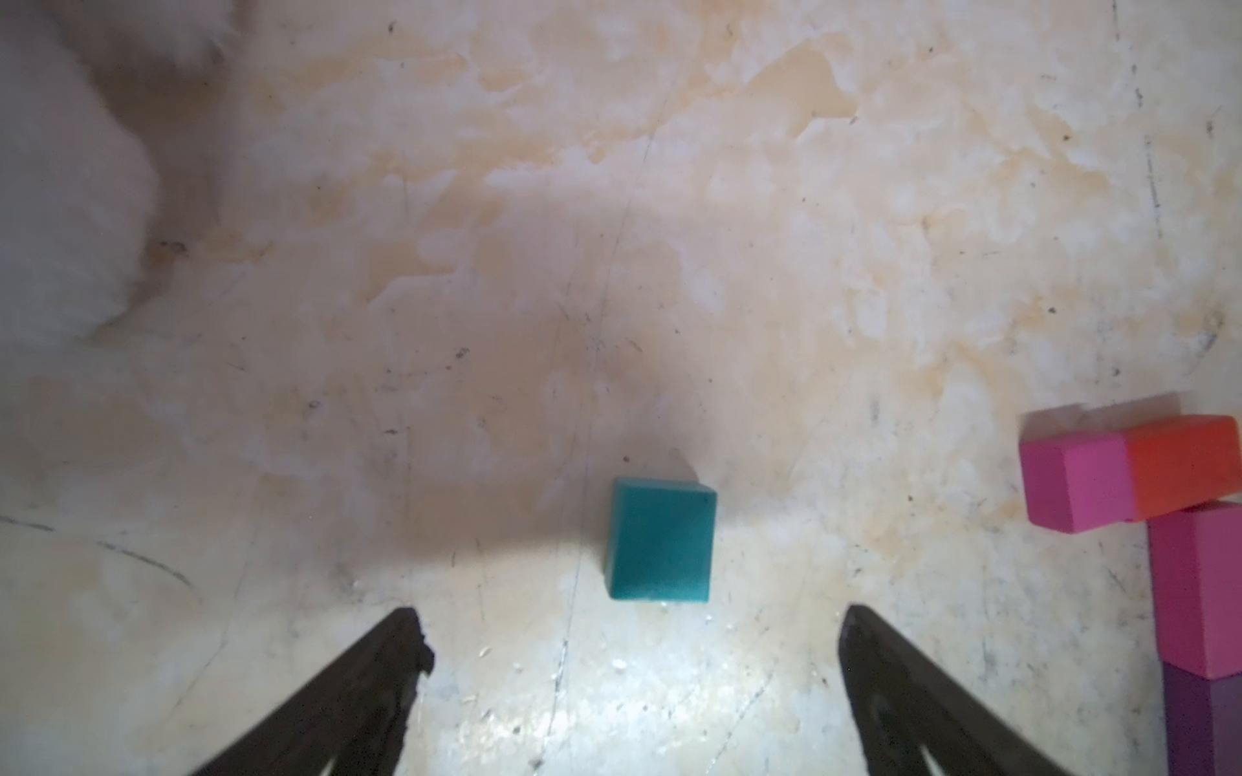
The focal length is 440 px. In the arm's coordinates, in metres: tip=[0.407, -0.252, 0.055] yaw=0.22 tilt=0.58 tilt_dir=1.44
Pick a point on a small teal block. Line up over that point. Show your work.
Small teal block: pixel (657, 564)
Spot straight below the gripper: (604, 583)
Gap right in the image ≈ 0.014 m
Gap up in the image ≈ 0.005 m
Image right, in the arm's axes = (cos(yaw), sin(yaw)) = (cos(0.22), sin(0.22)) = (0.976, 0.218)
Image up, in the arm's axes = (-sin(yaw), cos(yaw)) = (-0.218, 0.976)
Move = gap right * image right + gap up * image up = 0.014 * (0.976, 0.218) + 0.005 * (-0.218, 0.976) = (0.013, 0.008) m
New position = tip + move = (0.407, -0.252) + (0.013, 0.008) = (0.420, -0.244) m
Length of the move = sqrt(0.013^2 + 0.008^2) = 0.015 m
Lined up to begin with (within 0.02 m)? 0.015 < 0.02, so yes
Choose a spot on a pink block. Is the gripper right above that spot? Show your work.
Pink block: pixel (1076, 467)
Spot straight below the gripper: (604, 583)
Gap right in the image ≈ 0.171 m
Gap up in the image ≈ 0.026 m
Image right, in the arm's axes = (cos(yaw), sin(yaw)) = (cos(0.22), sin(0.22)) = (0.976, 0.218)
Image up, in the arm's axes = (-sin(yaw), cos(yaw)) = (-0.218, 0.976)
Move = gap right * image right + gap up * image up = 0.171 * (0.976, 0.218) + 0.026 * (-0.218, 0.976) = (0.161, 0.063) m
New position = tip + move = (0.407, -0.252) + (0.161, 0.063) = (0.568, -0.189) m
Length of the move = sqrt(0.161^2 + 0.063^2) = 0.173 m
Lined up (within 0.02 m)? 0.173 >= 0.02, so no
